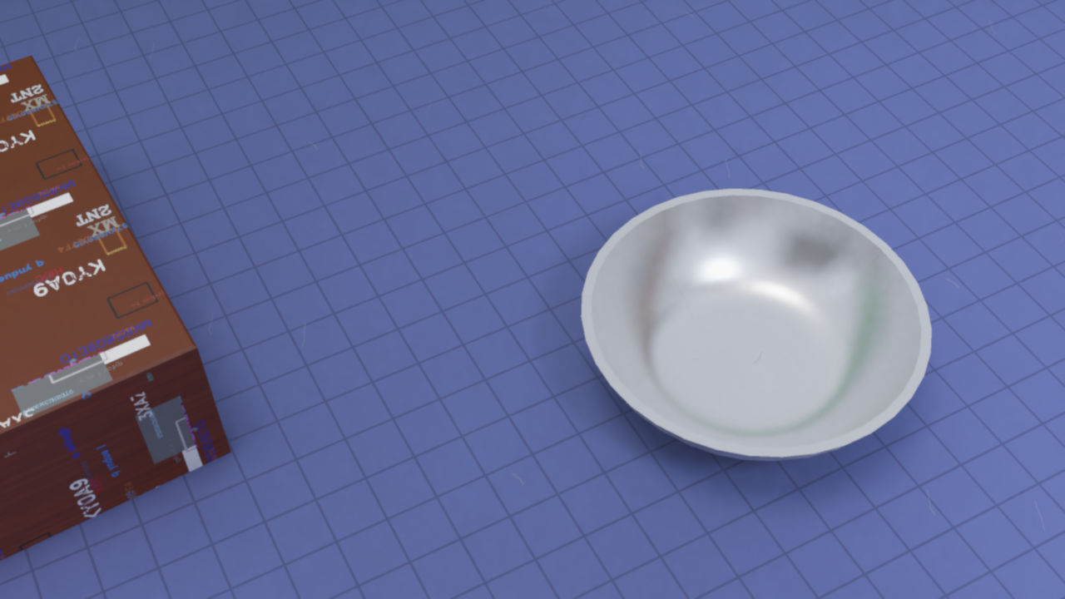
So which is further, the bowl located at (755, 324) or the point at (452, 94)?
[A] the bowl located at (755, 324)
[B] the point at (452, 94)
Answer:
B
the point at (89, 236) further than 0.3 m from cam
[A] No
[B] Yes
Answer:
B
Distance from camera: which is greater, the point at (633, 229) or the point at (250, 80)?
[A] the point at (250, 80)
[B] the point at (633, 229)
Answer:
A
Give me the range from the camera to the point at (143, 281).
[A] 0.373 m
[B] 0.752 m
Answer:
A
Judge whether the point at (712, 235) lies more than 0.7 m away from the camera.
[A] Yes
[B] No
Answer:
B
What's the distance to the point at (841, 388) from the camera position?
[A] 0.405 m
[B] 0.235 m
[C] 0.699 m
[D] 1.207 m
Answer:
A
